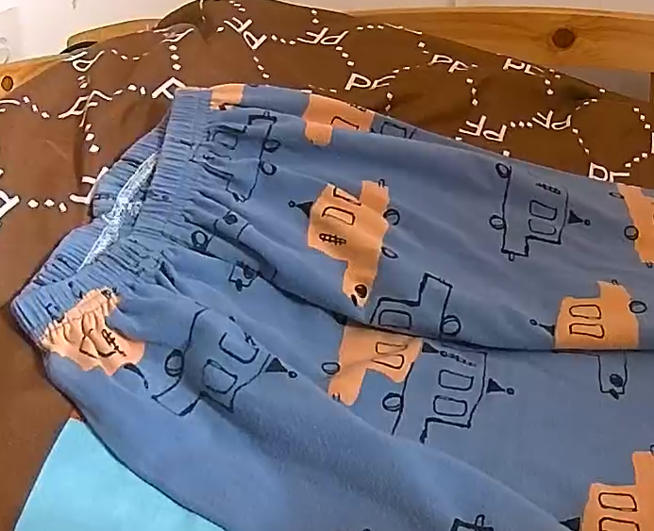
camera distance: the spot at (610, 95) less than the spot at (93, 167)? No.
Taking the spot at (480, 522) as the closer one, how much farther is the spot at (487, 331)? 103 mm.
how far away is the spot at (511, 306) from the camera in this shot 346 mm.
